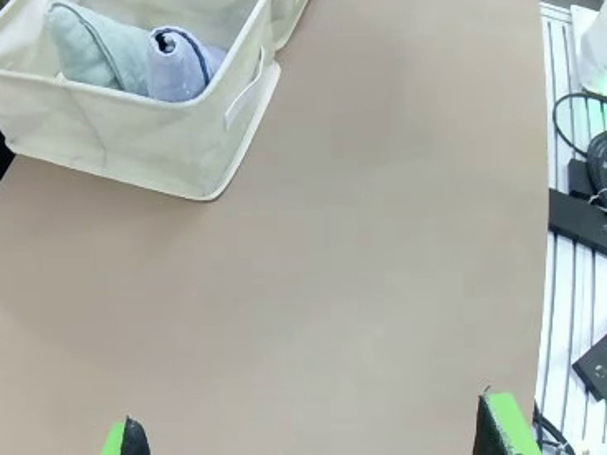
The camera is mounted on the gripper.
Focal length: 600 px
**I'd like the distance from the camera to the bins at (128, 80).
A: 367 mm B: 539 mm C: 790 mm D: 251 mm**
B: 539 mm

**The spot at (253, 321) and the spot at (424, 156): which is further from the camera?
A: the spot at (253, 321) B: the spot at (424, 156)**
B: the spot at (424, 156)

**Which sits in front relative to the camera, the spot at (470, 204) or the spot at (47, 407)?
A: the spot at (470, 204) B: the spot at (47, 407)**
B: the spot at (47, 407)

